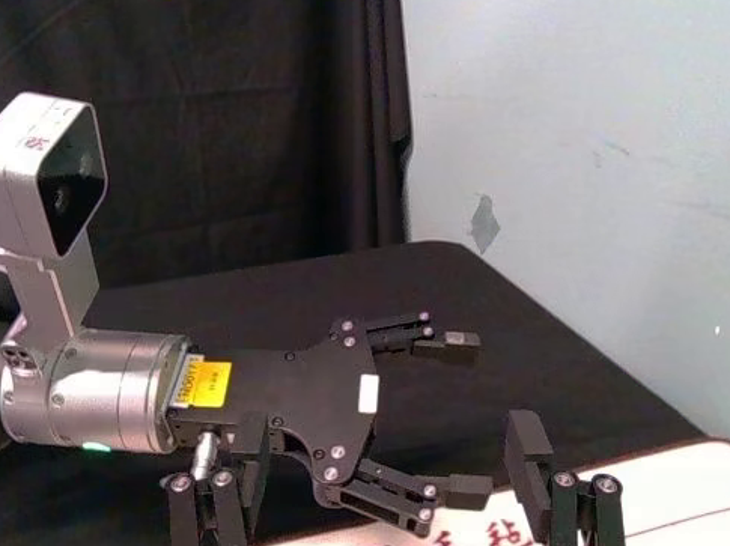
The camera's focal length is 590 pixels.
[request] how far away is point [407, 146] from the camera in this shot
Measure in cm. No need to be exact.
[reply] around 92 centimeters
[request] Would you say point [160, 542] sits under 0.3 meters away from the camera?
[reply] no
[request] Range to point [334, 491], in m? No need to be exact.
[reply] around 0.26 meters
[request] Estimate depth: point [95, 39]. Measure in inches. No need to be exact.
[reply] around 30 inches
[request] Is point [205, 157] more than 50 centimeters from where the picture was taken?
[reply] yes
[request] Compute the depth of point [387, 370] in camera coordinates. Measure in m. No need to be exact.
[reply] around 0.52 meters
